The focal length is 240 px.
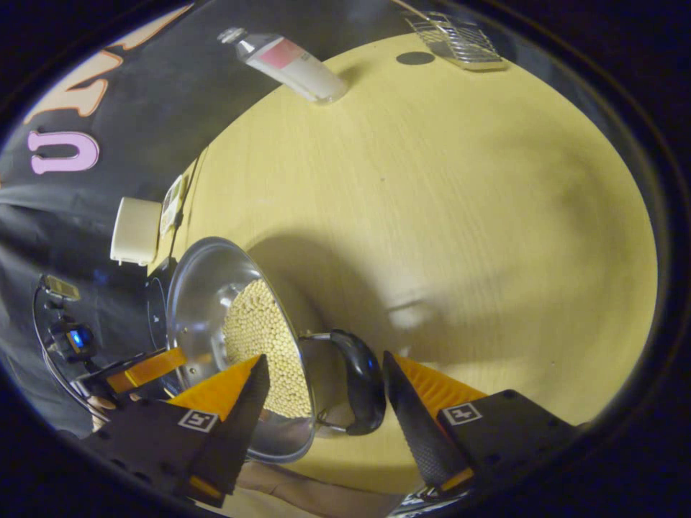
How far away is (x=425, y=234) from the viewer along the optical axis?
169mm

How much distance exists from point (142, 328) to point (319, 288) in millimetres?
1092

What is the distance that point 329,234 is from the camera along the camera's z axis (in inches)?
8.54

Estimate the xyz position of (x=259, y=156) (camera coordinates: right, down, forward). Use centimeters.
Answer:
(-12.7, -18.0, 30.4)

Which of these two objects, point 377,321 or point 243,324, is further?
point 243,324

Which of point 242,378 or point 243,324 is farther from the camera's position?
point 243,324

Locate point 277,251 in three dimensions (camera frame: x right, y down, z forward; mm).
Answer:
(-76, -10, 251)

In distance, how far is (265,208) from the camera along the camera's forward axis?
0.274 meters

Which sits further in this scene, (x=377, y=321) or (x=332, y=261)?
(x=332, y=261)

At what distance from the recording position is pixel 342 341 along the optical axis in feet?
0.401

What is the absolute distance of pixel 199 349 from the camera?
0.843ft

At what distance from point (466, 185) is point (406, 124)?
95 millimetres

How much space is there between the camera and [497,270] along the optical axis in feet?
0.450

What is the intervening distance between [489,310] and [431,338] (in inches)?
1.93

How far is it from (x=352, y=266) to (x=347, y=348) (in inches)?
3.67

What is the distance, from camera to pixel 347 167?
0.215m

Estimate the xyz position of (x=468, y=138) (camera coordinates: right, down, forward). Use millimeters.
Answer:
(109, -117, 153)

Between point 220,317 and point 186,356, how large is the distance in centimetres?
9.0

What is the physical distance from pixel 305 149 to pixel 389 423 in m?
0.340

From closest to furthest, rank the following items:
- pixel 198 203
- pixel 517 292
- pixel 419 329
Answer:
pixel 517 292 < pixel 419 329 < pixel 198 203

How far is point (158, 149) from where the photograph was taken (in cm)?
36.2

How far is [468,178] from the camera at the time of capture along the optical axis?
0.154 meters

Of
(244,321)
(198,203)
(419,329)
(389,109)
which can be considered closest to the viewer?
(419,329)
